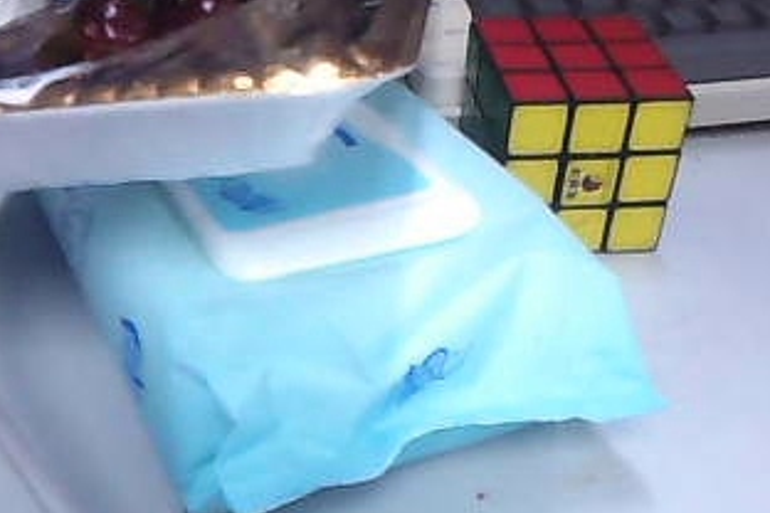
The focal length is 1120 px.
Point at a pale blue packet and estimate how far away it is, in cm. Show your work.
Position in the image: (349, 319)
Endpoints: (125, 372), (572, 231)
Span in pixels = √((572 − 125)² + (372 − 231)²) = 469 px
Real span ≈ 11.4 cm
Depth = focal length × real span / span in pixels = 1120 × 11.4 / 469 = 27.2 cm
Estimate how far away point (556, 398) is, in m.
0.257
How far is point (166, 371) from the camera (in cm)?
24.7
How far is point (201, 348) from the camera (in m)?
0.243
